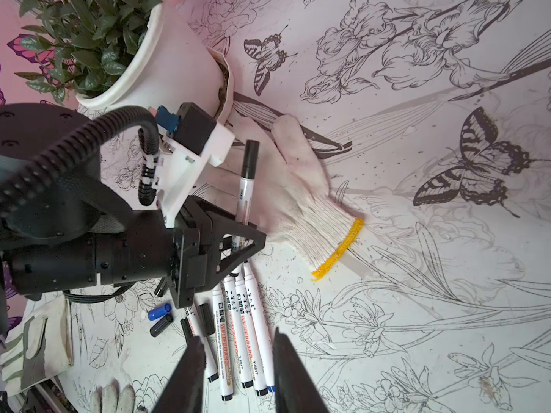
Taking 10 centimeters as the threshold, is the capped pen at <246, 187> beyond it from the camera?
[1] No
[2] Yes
2
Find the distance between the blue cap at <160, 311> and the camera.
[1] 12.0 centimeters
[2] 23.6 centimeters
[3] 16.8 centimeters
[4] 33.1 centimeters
4
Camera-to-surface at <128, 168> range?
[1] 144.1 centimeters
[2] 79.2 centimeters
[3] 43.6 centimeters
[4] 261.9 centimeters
3
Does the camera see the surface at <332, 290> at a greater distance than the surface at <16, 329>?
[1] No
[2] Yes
1
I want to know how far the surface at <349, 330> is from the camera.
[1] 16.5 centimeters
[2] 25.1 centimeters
2
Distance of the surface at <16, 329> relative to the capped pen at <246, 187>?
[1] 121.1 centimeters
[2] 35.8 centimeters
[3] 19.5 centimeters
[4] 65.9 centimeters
4
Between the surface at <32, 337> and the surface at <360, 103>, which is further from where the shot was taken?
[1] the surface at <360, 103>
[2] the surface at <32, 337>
2
